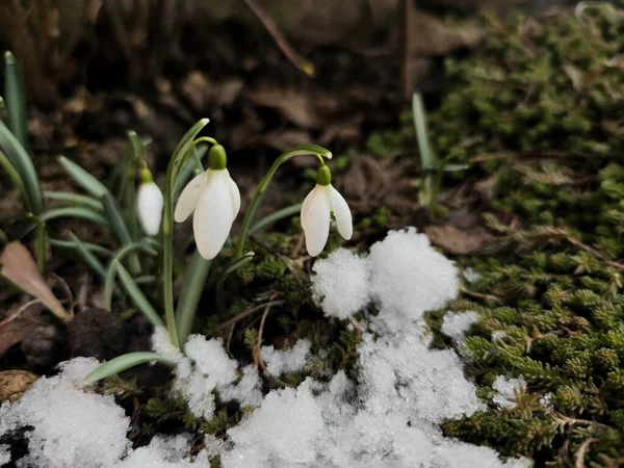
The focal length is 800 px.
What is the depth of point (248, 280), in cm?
23.5
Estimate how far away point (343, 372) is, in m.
0.218
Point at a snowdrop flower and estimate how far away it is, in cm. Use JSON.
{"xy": [210, 204], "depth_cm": 18.8}
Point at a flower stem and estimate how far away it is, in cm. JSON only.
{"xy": [265, 185], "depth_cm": 21.1}
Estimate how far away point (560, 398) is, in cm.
19.6
